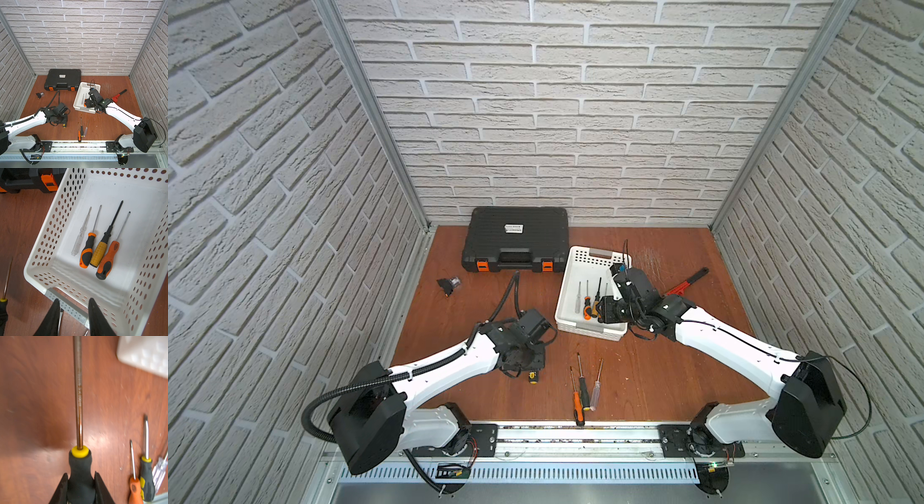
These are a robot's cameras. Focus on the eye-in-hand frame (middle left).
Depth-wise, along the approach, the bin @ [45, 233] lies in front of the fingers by 5.3 inches.
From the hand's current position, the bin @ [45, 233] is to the left.
